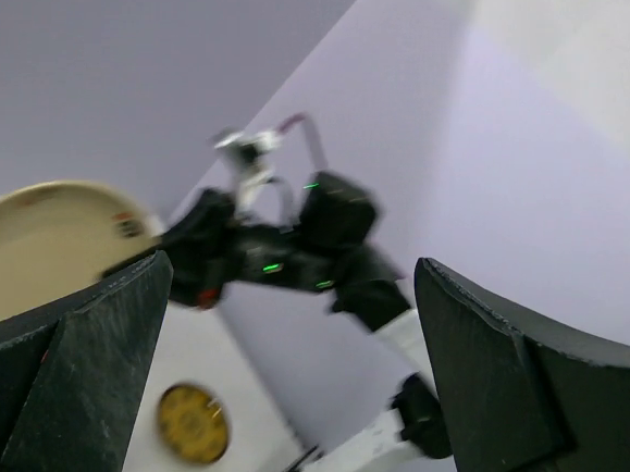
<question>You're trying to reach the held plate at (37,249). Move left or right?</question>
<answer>Left.</answer>
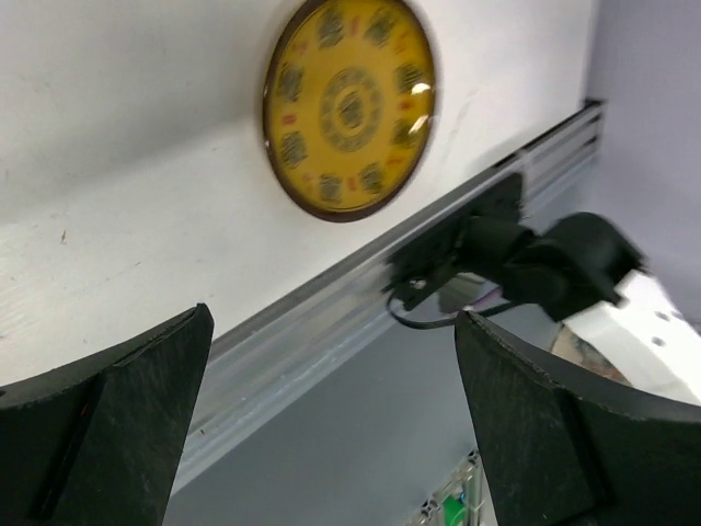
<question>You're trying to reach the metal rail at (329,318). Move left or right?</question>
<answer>Left.</answer>
